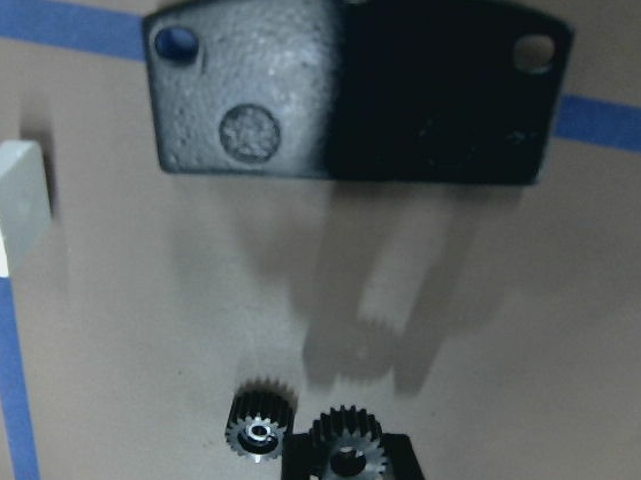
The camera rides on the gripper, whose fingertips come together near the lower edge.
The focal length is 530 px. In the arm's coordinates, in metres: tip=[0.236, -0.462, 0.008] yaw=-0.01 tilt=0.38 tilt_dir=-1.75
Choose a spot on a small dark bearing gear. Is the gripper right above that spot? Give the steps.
Small dark bearing gear: pixel (344, 455)
Spot straight below the gripper: (346, 467)
Offset right in the picture ≈ 0.000 m
Offset up in the picture ≈ 0.010 m
Picture right, in the arm's axes = (cos(yaw), sin(yaw)) = (cos(-0.01), sin(-0.01)) = (1.000, -0.010)
Picture up, in the arm's axes = (-sin(yaw), cos(yaw)) = (0.010, 1.000)
Move = offset right × picture right + offset up × picture up = 0.000 × (1.000, -0.010) + 0.010 × (0.010, 1.000) = (0.000, 0.010) m
Goal = tip + move = (0.236, -0.462) + (0.000, 0.010) = (0.236, -0.452) m
Length of the move = √(0.000² + 0.010²) = 0.010 m
Lined up (within 0.02 m)? 0.010 < 0.02, so yes
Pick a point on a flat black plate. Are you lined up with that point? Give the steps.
Flat black plate: pixel (346, 97)
Spot straight below the gripper: (346, 467)
Offset right in the picture ≈ -0.001 m
Offset up in the picture ≈ 0.106 m
Picture right, in the arm's axes = (cos(yaw), sin(yaw)) = (cos(-0.01), sin(-0.01)) = (1.000, -0.010)
Picture up, in the arm's axes = (-sin(yaw), cos(yaw)) = (0.010, 1.000)
Move = offset right × picture right + offset up × picture up = -0.001 × (1.000, -0.010) + 0.106 × (0.010, 1.000) = (0.000, 0.106) m
Goal = tip + move = (0.236, -0.462) + (0.000, 0.106) = (0.236, -0.356) m
Length of the move = √(0.000² + 0.106²) = 0.106 m
Lined up (within 0.02 m)? 0.106 ≥ 0.02, so no
